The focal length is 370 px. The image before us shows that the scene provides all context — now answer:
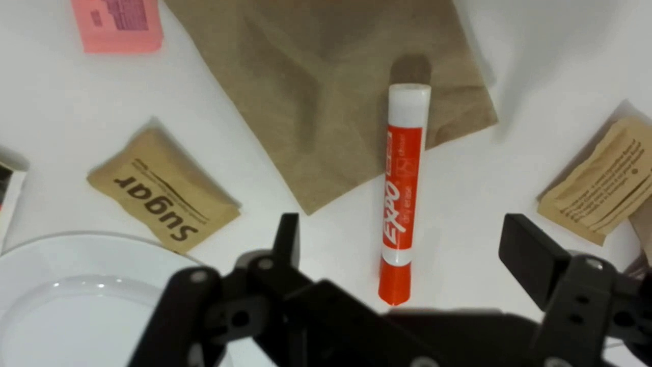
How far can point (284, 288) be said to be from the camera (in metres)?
0.101

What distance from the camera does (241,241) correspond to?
0.204 metres

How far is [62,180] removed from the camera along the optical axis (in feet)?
0.609

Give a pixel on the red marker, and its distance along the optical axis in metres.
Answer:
[402,188], 0.179 metres

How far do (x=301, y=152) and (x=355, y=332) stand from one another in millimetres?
116

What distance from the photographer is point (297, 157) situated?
0.185 metres

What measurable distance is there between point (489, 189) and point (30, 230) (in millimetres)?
242

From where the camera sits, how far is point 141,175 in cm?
18.4

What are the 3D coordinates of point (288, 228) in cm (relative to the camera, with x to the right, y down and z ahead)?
(-1.6, 1.6, 14.1)

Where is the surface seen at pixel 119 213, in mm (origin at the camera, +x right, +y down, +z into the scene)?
(-109, 15, 195)

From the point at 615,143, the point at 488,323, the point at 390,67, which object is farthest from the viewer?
the point at 615,143

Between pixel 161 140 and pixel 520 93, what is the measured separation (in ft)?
0.567

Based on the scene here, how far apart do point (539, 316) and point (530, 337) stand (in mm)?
180

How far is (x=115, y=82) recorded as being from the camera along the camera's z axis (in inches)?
6.63

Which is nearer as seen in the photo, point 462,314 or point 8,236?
point 462,314

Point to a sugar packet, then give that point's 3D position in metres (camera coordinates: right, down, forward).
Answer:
(164, 191), at (-0.083, 0.003, 0.188)

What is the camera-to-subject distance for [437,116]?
0.587 feet

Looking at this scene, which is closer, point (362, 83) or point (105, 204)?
point (362, 83)

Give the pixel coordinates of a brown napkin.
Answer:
[331, 102]

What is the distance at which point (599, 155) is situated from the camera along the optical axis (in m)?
0.192

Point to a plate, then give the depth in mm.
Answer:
(76, 311), 215 mm
